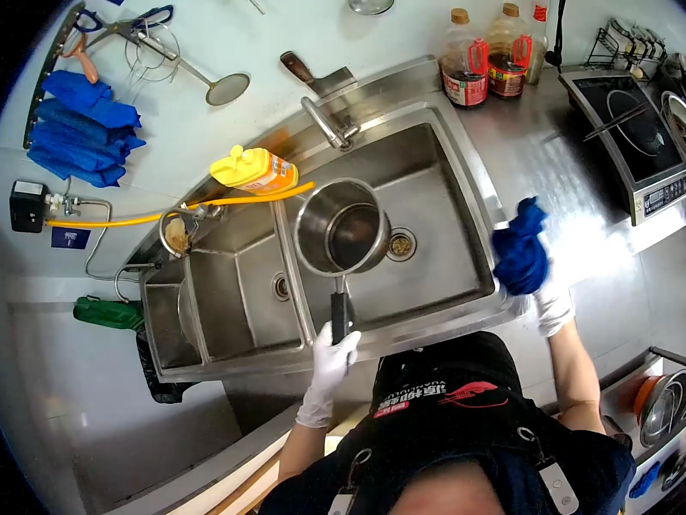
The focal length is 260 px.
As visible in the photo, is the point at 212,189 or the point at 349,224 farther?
the point at 212,189

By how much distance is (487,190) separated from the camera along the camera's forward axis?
1.683 ft

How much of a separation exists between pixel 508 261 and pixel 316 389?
1.238 ft

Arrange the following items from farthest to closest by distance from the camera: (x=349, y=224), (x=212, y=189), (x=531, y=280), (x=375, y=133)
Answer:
(x=212, y=189) > (x=375, y=133) > (x=349, y=224) > (x=531, y=280)

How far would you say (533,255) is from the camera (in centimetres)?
31.4

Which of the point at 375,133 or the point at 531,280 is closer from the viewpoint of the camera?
the point at 531,280

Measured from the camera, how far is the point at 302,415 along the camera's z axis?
38.2 cm

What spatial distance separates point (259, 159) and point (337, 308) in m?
0.37

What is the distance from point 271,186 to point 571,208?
0.75 meters

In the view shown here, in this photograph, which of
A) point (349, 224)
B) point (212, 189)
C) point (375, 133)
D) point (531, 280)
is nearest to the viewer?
point (531, 280)

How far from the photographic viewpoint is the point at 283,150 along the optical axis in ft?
2.29

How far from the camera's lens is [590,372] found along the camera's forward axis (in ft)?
0.79

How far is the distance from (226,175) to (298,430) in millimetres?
566

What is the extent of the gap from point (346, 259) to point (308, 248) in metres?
0.09

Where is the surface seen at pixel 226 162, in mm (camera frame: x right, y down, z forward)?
(-257, -205, 507)

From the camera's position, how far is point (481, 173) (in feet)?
1.71

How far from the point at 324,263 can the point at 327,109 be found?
0.38 m

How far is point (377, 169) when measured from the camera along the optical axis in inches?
32.60

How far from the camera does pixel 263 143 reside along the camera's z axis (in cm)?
66.4

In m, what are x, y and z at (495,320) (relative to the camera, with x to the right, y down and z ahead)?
(0.321, 0.132, 0.480)

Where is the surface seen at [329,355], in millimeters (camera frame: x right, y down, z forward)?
(-24, 157, 405)

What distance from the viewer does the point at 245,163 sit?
548 mm

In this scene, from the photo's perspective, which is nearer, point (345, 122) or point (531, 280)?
point (531, 280)
